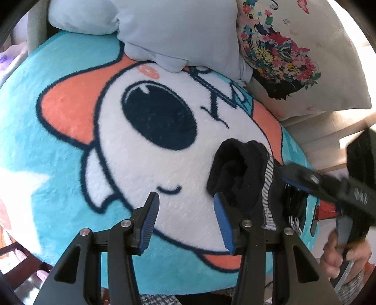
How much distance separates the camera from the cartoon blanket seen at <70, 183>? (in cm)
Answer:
About 10.3 cm
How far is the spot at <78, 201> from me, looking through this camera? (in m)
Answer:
About 0.104 m
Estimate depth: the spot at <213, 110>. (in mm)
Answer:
About 215 mm
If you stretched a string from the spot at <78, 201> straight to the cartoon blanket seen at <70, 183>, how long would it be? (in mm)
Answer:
About 19 mm
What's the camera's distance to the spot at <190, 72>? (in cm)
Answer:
About 21.5 cm
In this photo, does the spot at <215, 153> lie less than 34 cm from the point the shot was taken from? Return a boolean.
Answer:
True
